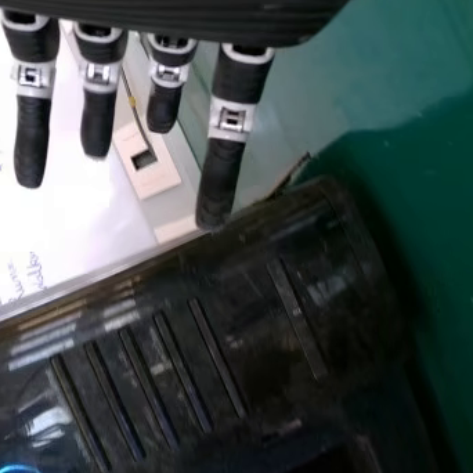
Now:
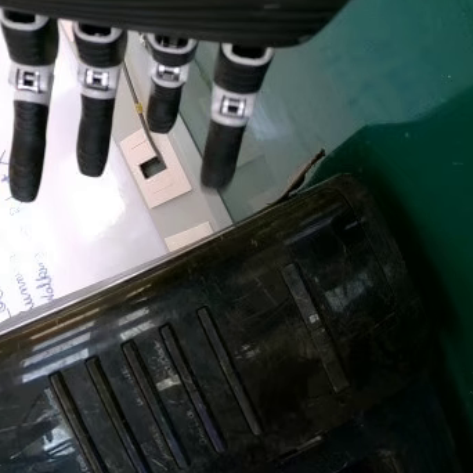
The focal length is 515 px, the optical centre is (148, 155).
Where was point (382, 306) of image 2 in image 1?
[360, 300]
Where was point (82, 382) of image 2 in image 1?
[80, 364]
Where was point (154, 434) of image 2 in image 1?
[146, 415]
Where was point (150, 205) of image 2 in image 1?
[140, 196]
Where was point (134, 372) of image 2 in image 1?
[130, 357]
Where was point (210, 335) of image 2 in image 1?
[200, 323]
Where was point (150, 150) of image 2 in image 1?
[142, 142]
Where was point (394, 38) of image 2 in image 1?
[378, 54]
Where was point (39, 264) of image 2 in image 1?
[30, 252]
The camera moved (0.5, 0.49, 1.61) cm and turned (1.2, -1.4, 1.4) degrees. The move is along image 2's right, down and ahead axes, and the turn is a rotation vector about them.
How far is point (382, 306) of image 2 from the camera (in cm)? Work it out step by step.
In image 1: (360, 300)
Lens distortion: too large to triangulate
Depth by eye ≈ 21.4 cm
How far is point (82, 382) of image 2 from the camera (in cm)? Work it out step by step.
In image 1: (80, 364)
Lens distortion: too large to triangulate
Depth by eye ≈ 21.2 cm
